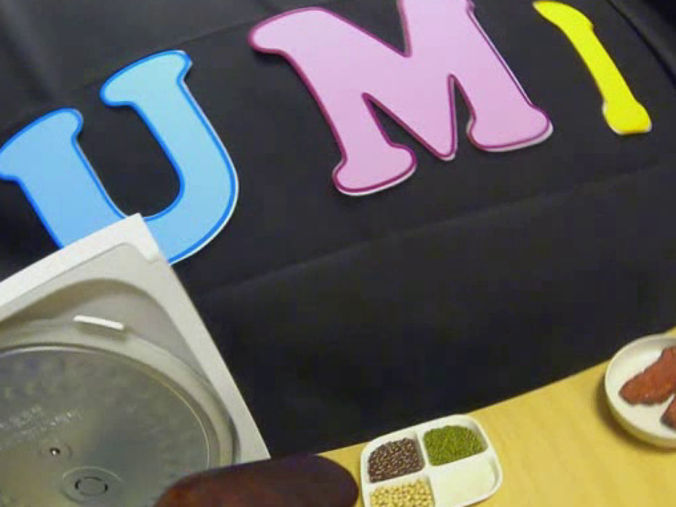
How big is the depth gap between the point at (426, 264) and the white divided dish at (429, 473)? Estimated 153 mm.
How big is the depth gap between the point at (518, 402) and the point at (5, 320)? Estimated 376 mm.
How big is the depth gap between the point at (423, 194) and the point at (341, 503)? Estimated 496 mm.
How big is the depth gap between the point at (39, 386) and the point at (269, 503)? Estimated 99 mm.
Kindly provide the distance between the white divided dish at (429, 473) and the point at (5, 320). I get 451 mm.
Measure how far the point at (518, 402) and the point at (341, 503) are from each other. Close to 547 mm.
